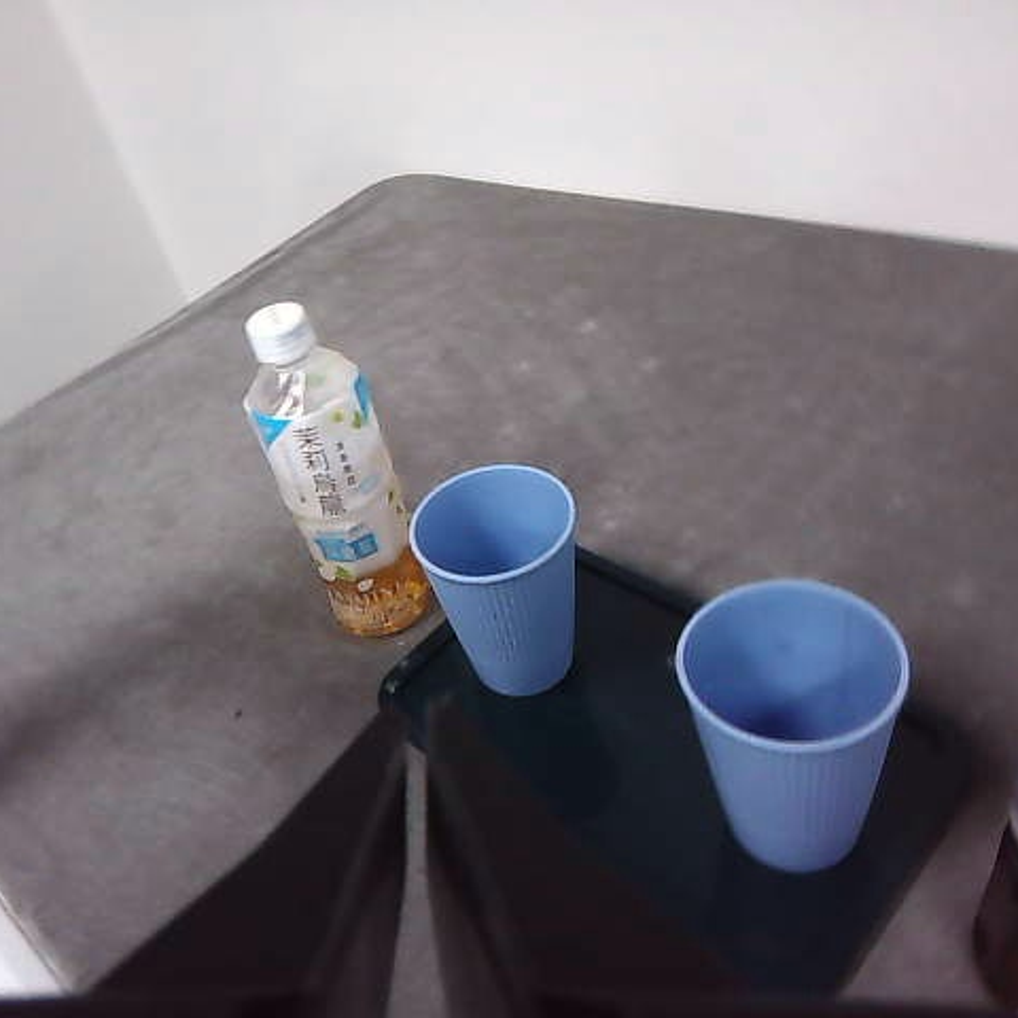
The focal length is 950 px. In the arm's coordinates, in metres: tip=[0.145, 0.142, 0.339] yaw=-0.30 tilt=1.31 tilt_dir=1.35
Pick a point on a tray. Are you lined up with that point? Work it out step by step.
Tray: pixel (650, 847)
Where the gripper would land if it went straight down: below the picture
Error right in the picture ~ 0.028 m
Error up in the picture ~ 0.178 m
Picture right, in the arm's axes = (cos(yaw), sin(yaw)) = (cos(-0.30), sin(-0.30)) = (0.955, -0.296)
Picture up, in the arm's axes = (-sin(yaw), cos(yaw)) = (0.296, 0.955)
Move = error right * picture right + error up * picture up = 0.028 * (0.955, -0.296) + 0.178 * (0.296, 0.955) = (0.079, 0.162) m
Goal = tip + move = (0.145, 0.142) + (0.079, 0.162) = (0.224, 0.304) m
Distance to move = sqrt(0.079**2 + 0.162**2) = 0.180 m
Lined up (within 0.02 m)? 0.180 >= 0.02, so no
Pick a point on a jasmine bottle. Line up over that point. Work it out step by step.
Jasmine bottle: pixel (331, 478)
Where the gripper would land if it went straight down: below the picture
Error right in the picture ~ -0.092 m
Error up in the picture ~ 0.328 m
Picture right, in the arm's axes = (cos(yaw), sin(yaw)) = (cos(-0.30), sin(-0.30)) = (0.955, -0.296)
Picture up, in the arm's axes = (-sin(yaw), cos(yaw)) = (0.296, 0.955)
Move = error right * picture right + error up * picture up = -0.092 * (0.955, -0.296) + 0.328 * (0.296, 0.955) = (0.009, 0.340) m
Goal = tip + move = (0.145, 0.142) + (0.009, 0.340) = (0.154, 0.482) m
Distance to move = sqrt(0.009**2 + 0.340**2) = 0.340 m
Lined up to begin with (within 0.02 m)? 0.340 >= 0.02, so no
